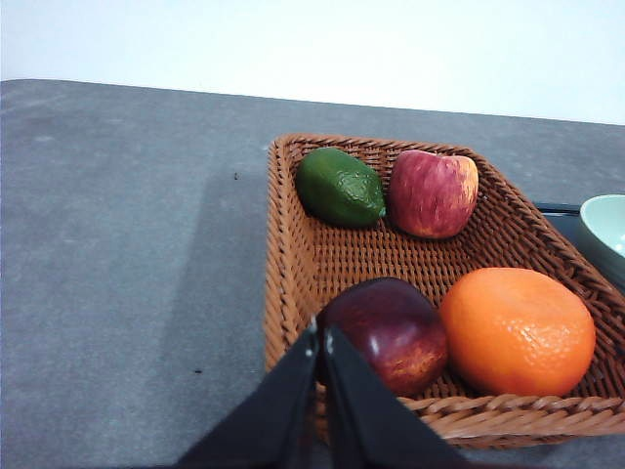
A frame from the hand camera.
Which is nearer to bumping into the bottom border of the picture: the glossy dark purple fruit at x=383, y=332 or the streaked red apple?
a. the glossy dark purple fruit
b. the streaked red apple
a.
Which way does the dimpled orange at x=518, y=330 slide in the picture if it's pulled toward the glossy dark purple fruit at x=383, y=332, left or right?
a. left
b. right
a.
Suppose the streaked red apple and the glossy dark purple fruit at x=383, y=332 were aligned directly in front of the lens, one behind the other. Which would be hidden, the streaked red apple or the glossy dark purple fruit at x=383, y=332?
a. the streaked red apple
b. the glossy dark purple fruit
a.
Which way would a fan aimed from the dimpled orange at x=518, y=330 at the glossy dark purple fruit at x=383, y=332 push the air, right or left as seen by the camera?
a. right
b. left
b.
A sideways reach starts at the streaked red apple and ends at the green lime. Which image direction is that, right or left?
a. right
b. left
b.
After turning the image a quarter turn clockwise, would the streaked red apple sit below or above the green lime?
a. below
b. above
a.
